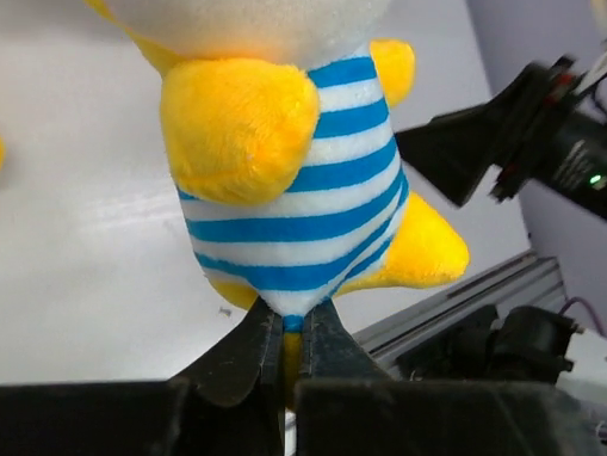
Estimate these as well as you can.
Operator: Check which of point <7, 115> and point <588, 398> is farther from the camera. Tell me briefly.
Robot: Point <588, 398>, I'd say.
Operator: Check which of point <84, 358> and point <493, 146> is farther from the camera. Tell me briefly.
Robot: Point <84, 358>, I'd say.
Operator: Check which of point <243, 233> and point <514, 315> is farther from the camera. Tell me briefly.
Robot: Point <514, 315>, I'd say.
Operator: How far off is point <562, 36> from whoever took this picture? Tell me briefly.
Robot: It's about 67.9 centimeters away.
